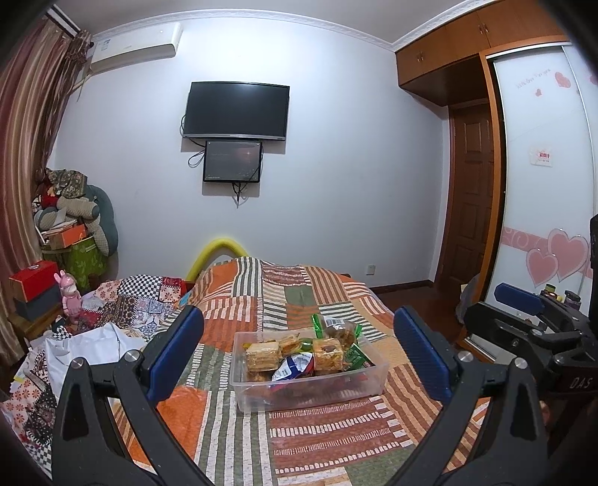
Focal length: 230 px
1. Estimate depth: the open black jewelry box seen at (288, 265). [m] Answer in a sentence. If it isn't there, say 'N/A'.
N/A
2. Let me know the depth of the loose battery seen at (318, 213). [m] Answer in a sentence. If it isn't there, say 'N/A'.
N/A
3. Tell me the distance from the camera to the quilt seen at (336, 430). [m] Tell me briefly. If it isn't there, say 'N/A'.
Roughly 0.25 m from the viewpoint.
